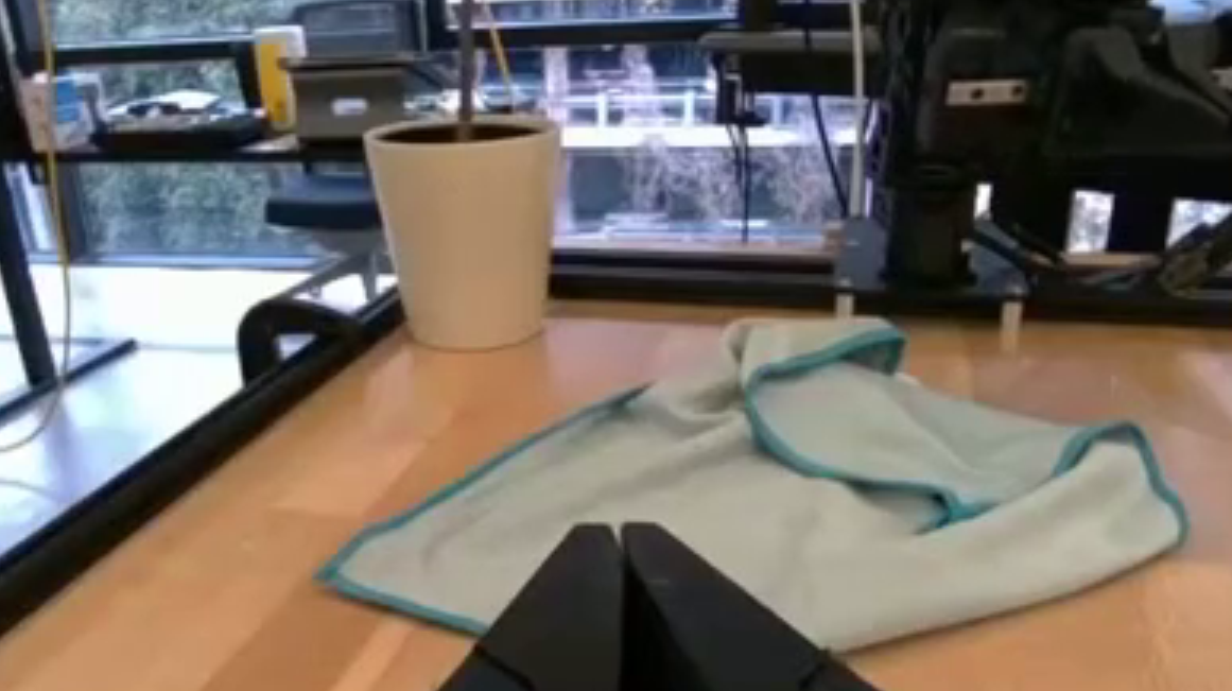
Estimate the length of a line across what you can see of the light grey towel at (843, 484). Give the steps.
Real size ≈ 32.2 cm
Opposite edges: (450, 484), (1166, 484)
Size in the image = 1166 - 450 = 716 px
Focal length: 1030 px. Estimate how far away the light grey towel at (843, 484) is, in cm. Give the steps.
Distance = focal length * real size / size in the image = 1030 * 32.2 / 716 = 46.3 cm
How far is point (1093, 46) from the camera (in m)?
0.468
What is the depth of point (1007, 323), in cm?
66.8
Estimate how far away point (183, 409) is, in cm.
306.4
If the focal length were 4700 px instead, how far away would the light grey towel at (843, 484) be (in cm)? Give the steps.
Distance = focal length * real size / size in the image = 4700 * 32.2 / 716 = 211.4 cm
